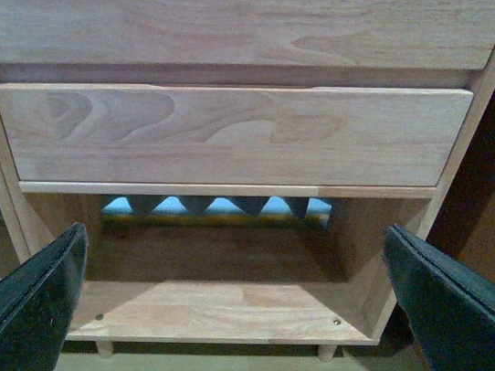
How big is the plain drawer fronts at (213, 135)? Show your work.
Real size ~ 55.3 cm
Edges: (7, 132), (454, 139)
Size in the image = sqrt((454 - 7)**2 + (139 - 132)**2) = 447 px
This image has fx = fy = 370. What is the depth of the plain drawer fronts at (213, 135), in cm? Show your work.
Depth = focal length * real size / size in the image = 370 * 55.3 / 447 = 45.8 cm
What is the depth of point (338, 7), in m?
0.361
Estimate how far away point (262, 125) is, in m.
0.436
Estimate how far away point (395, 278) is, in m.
0.095
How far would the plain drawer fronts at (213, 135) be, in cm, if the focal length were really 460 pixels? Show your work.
Depth = focal length * real size / size in the image = 460 * 55.3 / 447 = 56.9 cm
